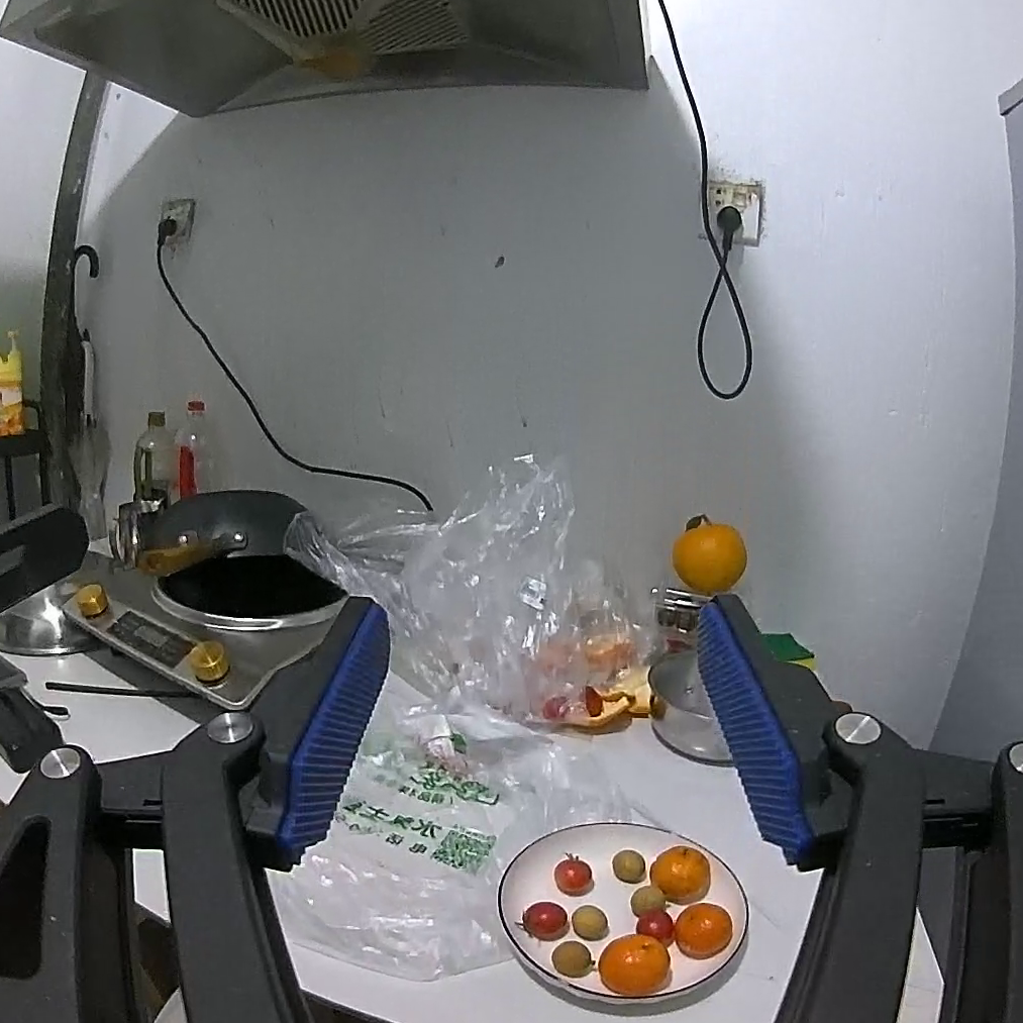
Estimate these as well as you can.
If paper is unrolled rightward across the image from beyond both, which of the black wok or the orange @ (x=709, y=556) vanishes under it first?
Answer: the black wok
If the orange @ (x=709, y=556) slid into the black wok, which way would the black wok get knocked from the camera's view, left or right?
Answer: left
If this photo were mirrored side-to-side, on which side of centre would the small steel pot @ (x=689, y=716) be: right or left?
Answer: left
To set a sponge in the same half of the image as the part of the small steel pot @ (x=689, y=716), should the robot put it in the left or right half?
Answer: right
